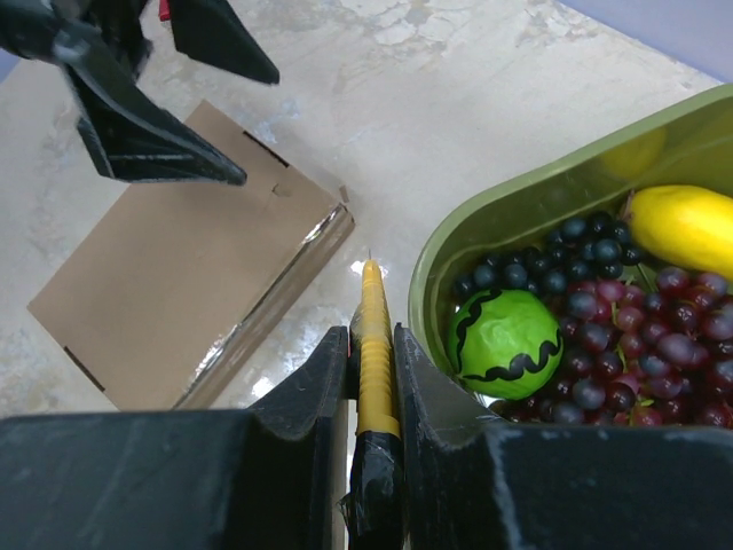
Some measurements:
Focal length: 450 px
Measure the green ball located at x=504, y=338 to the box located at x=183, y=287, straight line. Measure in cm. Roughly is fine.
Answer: 28cm
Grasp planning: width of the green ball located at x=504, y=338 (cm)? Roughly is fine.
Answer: 8cm
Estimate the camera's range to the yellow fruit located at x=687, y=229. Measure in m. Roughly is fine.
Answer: 0.31m
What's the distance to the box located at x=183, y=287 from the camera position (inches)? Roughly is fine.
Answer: 16in
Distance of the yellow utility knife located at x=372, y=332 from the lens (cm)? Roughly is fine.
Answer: 13cm
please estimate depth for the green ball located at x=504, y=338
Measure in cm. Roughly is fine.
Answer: 30cm
